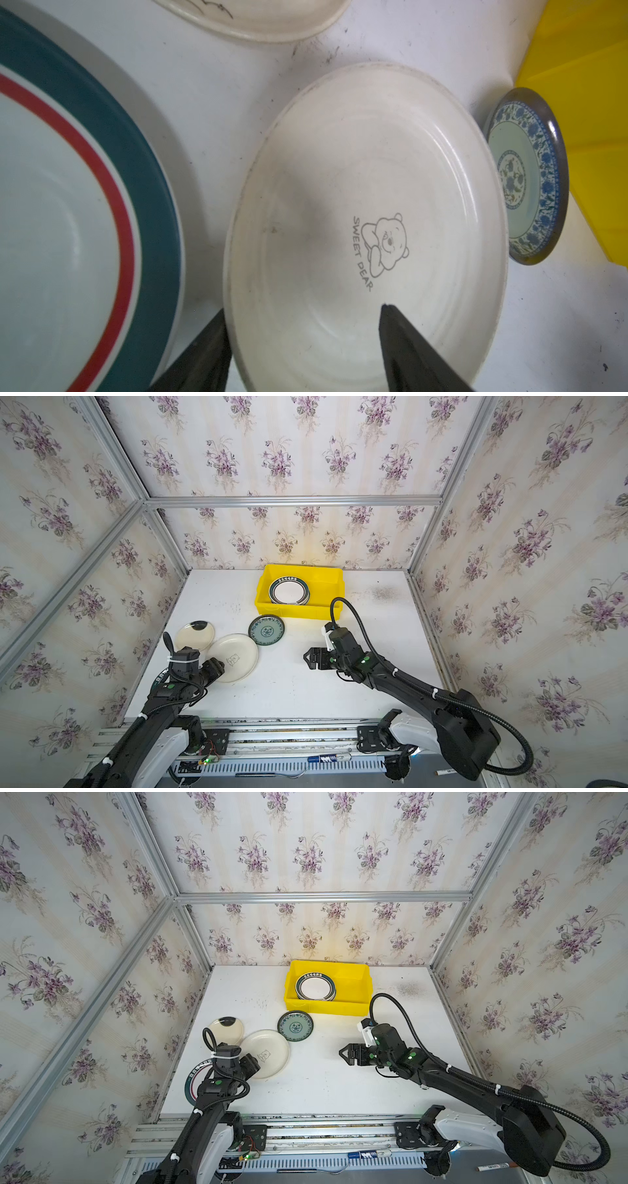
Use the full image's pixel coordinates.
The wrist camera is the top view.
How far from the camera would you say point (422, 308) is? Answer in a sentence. Point (422, 308) appears at a camera distance of 0.150 m.
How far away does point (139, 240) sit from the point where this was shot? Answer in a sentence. The camera sees point (139, 240) at a depth of 0.086 m.
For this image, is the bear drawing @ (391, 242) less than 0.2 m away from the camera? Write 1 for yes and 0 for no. 1
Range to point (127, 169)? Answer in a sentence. In camera coordinates, point (127, 169) has a depth of 0.084 m.
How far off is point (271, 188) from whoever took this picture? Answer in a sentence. Along the camera's viewing axis, point (271, 188) is 0.108 m out.
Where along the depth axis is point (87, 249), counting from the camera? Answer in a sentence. From where the picture was taken, point (87, 249) is about 0.081 m away.
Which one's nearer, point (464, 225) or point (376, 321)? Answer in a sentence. Looking at point (464, 225) and point (376, 321), what sits nearer the lens is point (376, 321).
